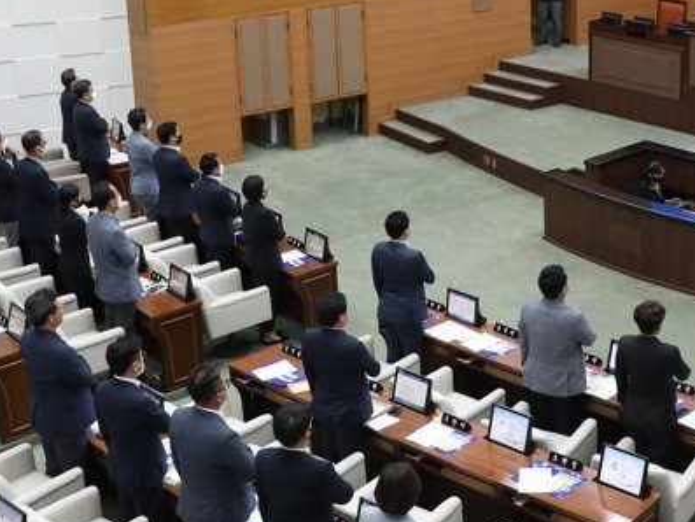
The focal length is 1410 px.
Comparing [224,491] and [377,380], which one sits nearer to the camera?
[224,491]

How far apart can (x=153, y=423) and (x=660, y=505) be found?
2.57m

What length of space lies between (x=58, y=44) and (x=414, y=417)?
823cm

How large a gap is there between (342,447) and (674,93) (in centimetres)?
817

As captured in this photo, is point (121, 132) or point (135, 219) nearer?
point (135, 219)

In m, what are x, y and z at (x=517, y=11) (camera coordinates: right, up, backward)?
(2.03, 2.98, -16.76)

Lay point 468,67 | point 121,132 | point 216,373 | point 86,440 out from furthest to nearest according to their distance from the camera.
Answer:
point 468,67 > point 121,132 > point 86,440 > point 216,373

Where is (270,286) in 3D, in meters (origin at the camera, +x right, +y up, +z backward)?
(-0.56, -0.18, -10.38)

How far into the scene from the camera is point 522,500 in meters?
7.02

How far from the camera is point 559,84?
15.8 m

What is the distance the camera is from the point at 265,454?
6008mm

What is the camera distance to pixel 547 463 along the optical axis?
7.27 meters

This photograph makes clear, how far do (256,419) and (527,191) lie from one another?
21.9 feet

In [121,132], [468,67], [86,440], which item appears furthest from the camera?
[468,67]

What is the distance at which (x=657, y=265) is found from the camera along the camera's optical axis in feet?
37.5

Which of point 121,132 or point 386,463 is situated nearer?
point 386,463

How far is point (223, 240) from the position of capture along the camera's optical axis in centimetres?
1056

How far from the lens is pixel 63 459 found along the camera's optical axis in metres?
7.69

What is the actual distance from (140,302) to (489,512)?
133 inches

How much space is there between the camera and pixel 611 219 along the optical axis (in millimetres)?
11729

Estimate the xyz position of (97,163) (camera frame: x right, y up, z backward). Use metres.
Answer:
(-2.19, 0.85, -12.41)

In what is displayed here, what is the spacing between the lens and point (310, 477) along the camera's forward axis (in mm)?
5899

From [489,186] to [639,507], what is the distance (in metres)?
7.49
